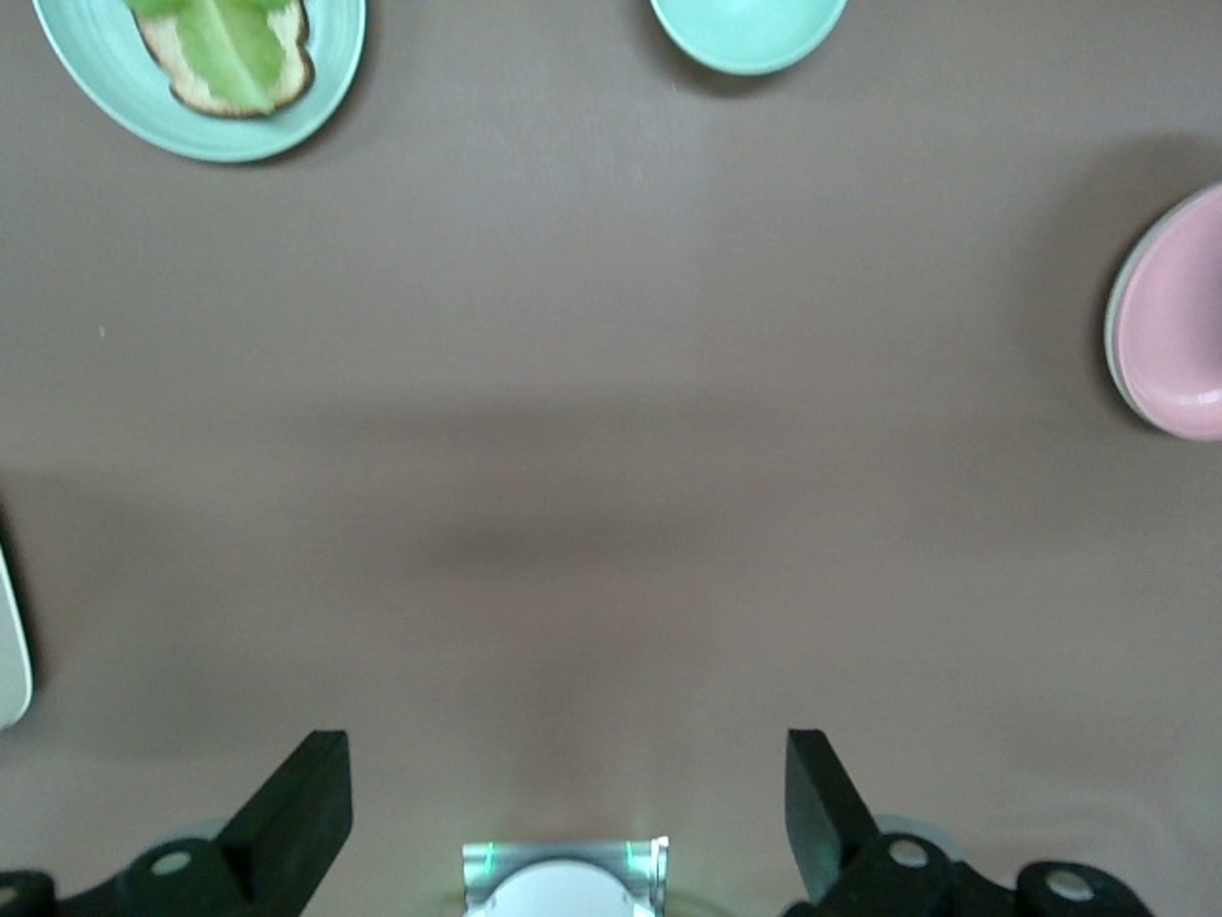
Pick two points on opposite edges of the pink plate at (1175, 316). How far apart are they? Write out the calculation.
Physical span: about 16.7 cm
Edge pixels: (1162, 216), (1162, 430)
Span in the image = 430 - 216 = 214 px
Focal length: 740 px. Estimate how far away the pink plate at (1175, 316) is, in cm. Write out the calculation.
Distance from the camera = focal length * physical span / span in the image = 740 * 16.7 / 214 = 57.7 cm
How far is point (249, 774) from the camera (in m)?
0.65
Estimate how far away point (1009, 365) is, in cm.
59.4
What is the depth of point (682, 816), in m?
0.69
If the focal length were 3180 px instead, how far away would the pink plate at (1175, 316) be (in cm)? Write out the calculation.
Distance from the camera = focal length * physical span / span in the image = 3180 * 16.7 / 214 = 248.2 cm
